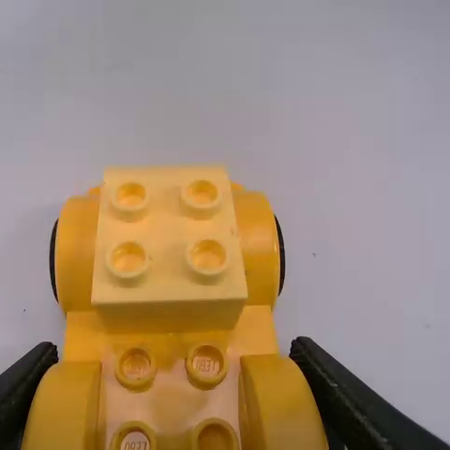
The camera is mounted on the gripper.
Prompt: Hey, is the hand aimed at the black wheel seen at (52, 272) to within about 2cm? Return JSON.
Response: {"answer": false}

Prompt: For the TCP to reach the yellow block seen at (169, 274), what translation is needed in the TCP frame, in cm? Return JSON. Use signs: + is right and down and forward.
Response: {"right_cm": 0, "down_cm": -3, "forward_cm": 0}

